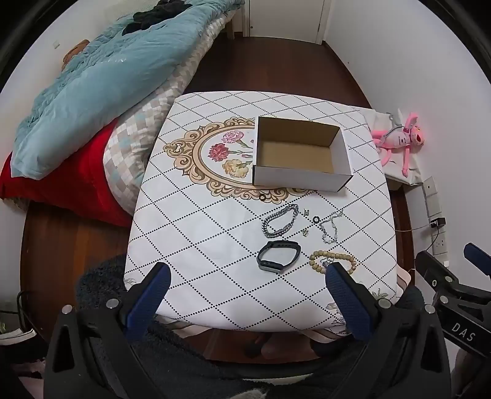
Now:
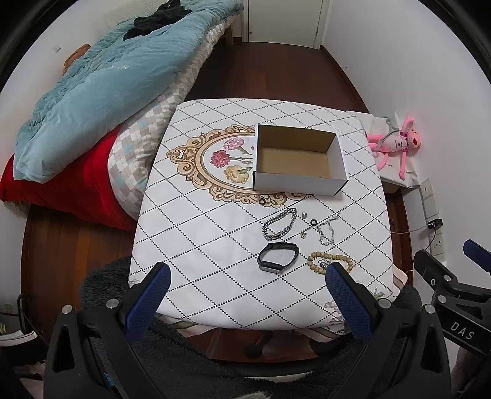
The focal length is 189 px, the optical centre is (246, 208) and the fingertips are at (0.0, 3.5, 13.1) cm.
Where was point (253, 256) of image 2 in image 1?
[252, 255]
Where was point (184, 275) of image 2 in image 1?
[180, 274]
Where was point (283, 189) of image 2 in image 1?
[284, 184]
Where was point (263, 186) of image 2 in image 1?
[263, 180]
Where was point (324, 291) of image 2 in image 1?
[326, 291]
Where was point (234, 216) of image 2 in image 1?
[233, 212]
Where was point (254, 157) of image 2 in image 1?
[254, 150]
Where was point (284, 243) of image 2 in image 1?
[285, 241]
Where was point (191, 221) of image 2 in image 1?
[188, 217]
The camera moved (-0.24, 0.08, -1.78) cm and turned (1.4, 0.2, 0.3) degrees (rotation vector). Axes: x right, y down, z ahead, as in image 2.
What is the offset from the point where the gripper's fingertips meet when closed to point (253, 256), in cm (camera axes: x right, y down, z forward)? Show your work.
Same point in image 1: (252, 255)
Lens distortion: small
Corrected for the turn = (252, 255) rotated by (-1.4, -0.2, -0.3) degrees = (252, 260)
Shift in y = 260 - 256 = 4 px, too small to triangulate
Estimated depth ≈ 33.6 cm
Right of the camera ≈ 1.1 cm
Down from the camera ≈ 8.7 cm
Offset = (right, down, depth) - fingertips = (1.1, 8.7, 33.6) - (0.0, 3.5, 13.1) = (1.1, 5.2, 20.5) cm
Between the fingers? no
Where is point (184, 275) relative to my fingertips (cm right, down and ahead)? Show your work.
Same point in image 1: (180, 274)
Lens distortion: small
Corrected for the turn = (180, 274) rotated by (-1.4, -0.2, -0.3) degrees = (179, 280)
Shift in x = 179 - 184 = -5 px, too small to triangulate
Estimated depth ≈ 32.3 cm
Right of the camera ≈ -11.6 cm
Down from the camera ≈ 12.4 cm
Offset = (right, down, depth) - fingertips = (-11.6, 12.4, 32.3) - (0.0, 3.5, 13.1) = (-11.6, 8.9, 19.2) cm
Between the fingers? no
